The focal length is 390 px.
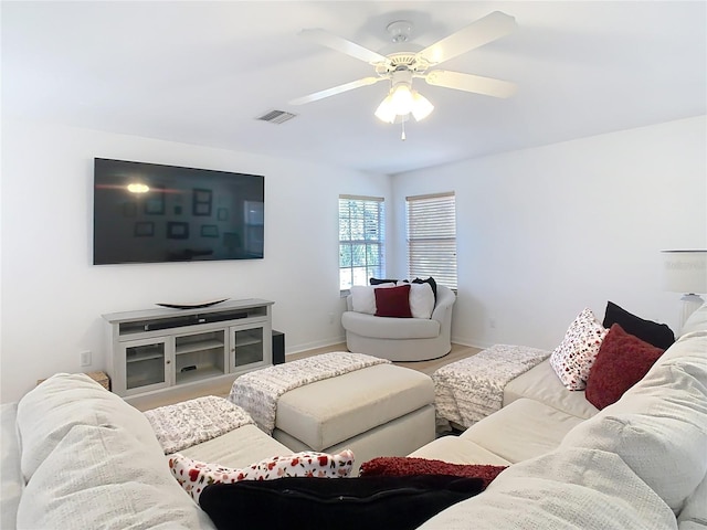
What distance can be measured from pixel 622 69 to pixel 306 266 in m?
3.53

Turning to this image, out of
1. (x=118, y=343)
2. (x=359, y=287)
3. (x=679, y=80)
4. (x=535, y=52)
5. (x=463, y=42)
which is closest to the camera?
(x=463, y=42)

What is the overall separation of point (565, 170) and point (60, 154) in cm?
468

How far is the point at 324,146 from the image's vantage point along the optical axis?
405 cm

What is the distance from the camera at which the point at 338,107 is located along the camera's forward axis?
2941 mm

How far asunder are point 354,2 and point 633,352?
6.65ft

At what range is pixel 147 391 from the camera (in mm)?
3279

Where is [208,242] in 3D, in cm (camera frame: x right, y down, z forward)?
(-150, -23, 399)

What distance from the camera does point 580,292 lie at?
391 centimetres

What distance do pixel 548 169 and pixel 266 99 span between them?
2989mm

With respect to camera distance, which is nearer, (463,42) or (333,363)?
(463,42)

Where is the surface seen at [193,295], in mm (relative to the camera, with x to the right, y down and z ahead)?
(-1636, 311, 3971)

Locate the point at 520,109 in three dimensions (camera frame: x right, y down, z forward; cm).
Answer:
(131, -122, 304)

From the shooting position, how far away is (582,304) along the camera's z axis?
12.8 feet

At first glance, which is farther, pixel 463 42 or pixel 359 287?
pixel 359 287

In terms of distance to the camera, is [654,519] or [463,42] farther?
[463,42]

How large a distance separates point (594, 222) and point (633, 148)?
725 mm

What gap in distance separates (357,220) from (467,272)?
64.6 inches

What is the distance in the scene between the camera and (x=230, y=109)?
117 inches

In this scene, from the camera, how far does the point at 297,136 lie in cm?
368

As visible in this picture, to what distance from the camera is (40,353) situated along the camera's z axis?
3.19 meters

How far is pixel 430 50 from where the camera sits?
5.56 feet

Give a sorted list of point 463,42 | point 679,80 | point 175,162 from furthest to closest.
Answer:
1. point 175,162
2. point 679,80
3. point 463,42
